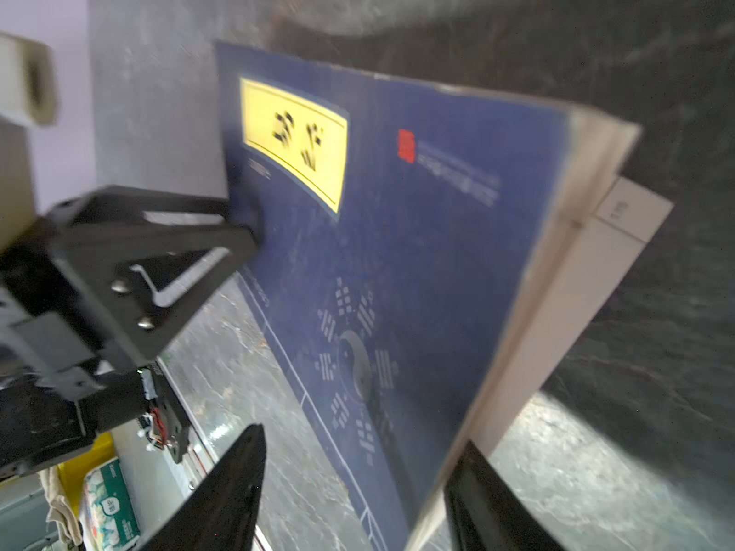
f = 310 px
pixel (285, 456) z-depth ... 22.2 cm
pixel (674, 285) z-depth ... 8.9 cm
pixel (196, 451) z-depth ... 33.6 cm
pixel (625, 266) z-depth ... 9.3 cm
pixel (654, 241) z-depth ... 8.9 cm
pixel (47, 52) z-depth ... 12.4 cm
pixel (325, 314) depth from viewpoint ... 14.0 cm
